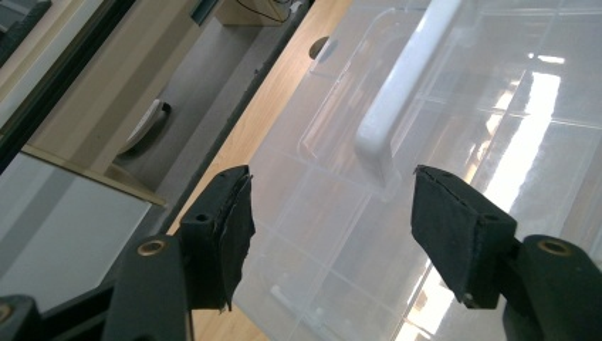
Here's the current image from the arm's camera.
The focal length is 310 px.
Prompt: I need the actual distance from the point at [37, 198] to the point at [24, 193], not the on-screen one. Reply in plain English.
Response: As the crow flies, the point at [37, 198] to the point at [24, 193] is 4.0 cm.

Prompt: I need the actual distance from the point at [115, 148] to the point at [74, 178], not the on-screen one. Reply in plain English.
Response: As the crow flies, the point at [115, 148] to the point at [74, 178] is 18.9 cm.

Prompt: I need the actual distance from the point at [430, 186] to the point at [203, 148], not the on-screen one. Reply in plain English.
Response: As the crow flies, the point at [430, 186] to the point at [203, 148] is 157.1 cm.

